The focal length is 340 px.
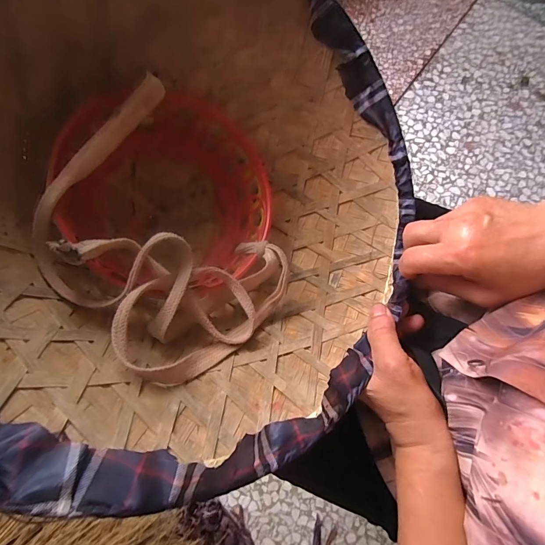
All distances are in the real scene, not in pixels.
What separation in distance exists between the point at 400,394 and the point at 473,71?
98.0 cm

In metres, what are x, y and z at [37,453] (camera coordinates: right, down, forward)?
(-0.125, 0.096, 0.182)

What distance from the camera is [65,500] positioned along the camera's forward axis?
6.89 inches

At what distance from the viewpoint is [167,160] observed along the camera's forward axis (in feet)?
1.17

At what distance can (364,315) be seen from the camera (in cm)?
31.8

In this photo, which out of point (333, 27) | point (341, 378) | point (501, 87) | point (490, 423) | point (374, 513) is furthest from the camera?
point (501, 87)

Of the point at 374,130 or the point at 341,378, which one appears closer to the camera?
the point at 341,378

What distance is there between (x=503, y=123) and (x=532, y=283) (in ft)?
2.68

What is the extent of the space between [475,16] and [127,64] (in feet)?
3.45

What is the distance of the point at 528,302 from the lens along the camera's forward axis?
0.854ft

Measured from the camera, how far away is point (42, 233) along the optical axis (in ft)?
0.80

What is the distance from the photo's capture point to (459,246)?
0.837ft

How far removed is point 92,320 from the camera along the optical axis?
265mm

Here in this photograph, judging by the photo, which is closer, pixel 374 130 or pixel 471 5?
pixel 374 130

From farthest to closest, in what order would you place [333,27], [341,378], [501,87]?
[501,87], [333,27], [341,378]

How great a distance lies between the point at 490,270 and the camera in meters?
0.25

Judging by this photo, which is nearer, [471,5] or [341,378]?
[341,378]

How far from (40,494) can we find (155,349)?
11.9 cm

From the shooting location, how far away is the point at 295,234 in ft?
1.19

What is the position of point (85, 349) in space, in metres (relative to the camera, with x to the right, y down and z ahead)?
(-0.134, 0.055, 0.246)

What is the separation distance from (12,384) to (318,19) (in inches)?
14.41

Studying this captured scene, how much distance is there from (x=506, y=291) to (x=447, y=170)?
676 millimetres

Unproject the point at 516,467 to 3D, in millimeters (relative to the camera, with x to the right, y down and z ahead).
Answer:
(133, 107, 187)
